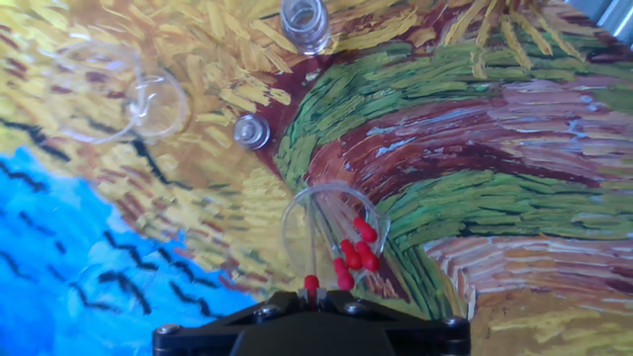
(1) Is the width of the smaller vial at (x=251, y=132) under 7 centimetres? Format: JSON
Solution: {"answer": true}
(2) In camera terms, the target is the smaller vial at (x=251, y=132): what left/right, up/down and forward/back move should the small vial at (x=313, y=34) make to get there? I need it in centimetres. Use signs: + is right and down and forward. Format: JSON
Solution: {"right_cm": -7, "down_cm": 9, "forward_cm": 4}
